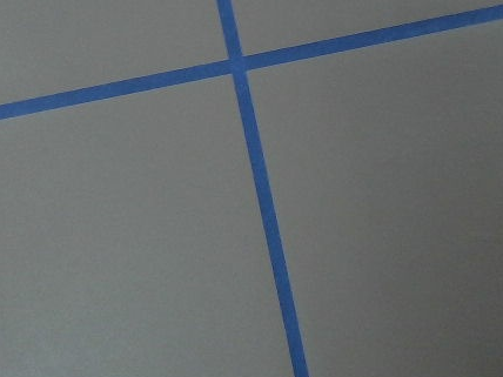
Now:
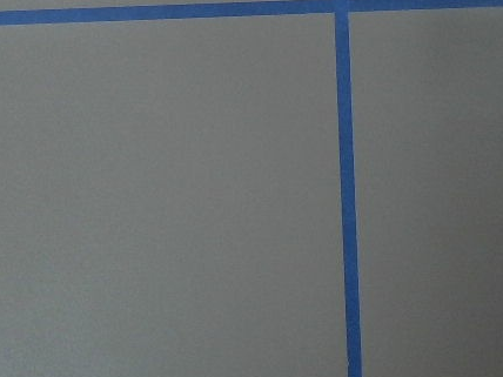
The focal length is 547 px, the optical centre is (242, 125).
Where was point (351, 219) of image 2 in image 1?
[283, 280]
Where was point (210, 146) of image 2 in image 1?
[129, 228]
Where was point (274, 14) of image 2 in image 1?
[171, 84]
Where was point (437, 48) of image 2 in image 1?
[343, 93]
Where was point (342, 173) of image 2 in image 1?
[267, 235]
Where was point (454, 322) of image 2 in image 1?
[404, 367]
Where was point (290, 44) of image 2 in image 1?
[193, 112]
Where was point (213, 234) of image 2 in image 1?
[146, 317]
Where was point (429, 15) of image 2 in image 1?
[330, 60]
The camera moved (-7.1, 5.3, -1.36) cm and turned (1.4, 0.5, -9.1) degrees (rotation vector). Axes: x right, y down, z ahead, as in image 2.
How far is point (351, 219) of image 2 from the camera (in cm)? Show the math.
In image 1: (283, 280)
Lens distortion: small
With the camera's turn undone = (283, 280) rotated by (-1.4, -0.5, 9.1) degrees = (252, 299)
Shift in x = 252 − 351 = -99 px
Pixels from centre = 252 − 242 = 10 px
Depth = (focal length × move right − pixels from centre × move ahead) ÷ shift = (547 × (-7.1) − 10 × (-1.36)) ÷ (-99) = (-3883.7 − (-13.6)) ÷ (-99) = -3870.1 ÷ (-99) = 39.1 cm
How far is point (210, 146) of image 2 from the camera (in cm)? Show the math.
In image 1: (129, 228)
Lens distortion: small
With the camera's turn undone = (129, 228) rotated by (-1.4, -0.5, 9.1) degrees = (107, 222)
Shift in x = 107 − 210 = -103 px
Pixels from centre = 107 − 242 = -135 px
Depth = (focal length × move right − pixels from centre × move ahead) ÷ shift = (547 × (-7.1) − (-135) × (-1.36)) ÷ (-103) = (-3883.7 − 183.6) ÷ (-103) = -4067.3 ÷ (-103) = 39.5 cm
